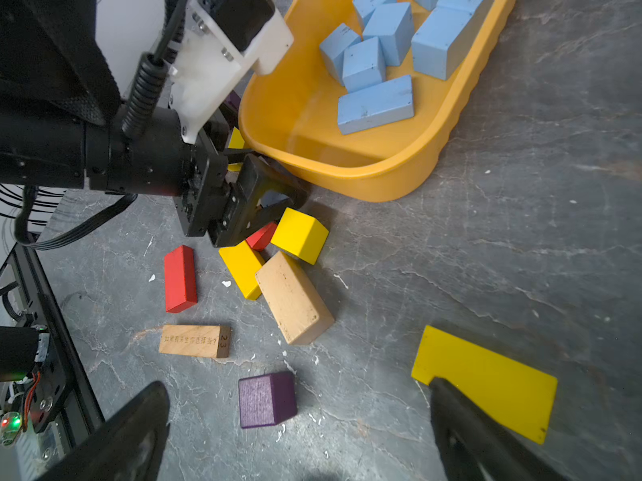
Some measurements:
<question>Going sideways from the right border of the picture to the purple cube at (267, 393), would the path cross the light-blue block at (376, 106)'s horizontal position?</question>
<answer>Yes.</answer>
<question>Nudge the yellow block at (510, 389) a little leftward in the picture: are the light-blue block at (376, 106) and the yellow block at (510, 389) then further apart or closer together?</question>
<answer>Closer together.</answer>
<question>If this image had been mistakenly mirrored left-to-right, on which side of the yellow block at (510, 389) would the purple cube at (267, 393) appear, left or right?</question>
<answer>Right.</answer>
<question>Would a camera move just long enough to touch the light-blue block at (376, 106) be too short to touch the yellow block at (510, 389)?</question>
<answer>No.</answer>
<question>Scanning upward from the bottom edge of the image, which of the yellow block at (510, 389) or the light-blue block at (376, 106) do you hit first?</question>
<answer>The yellow block.</answer>
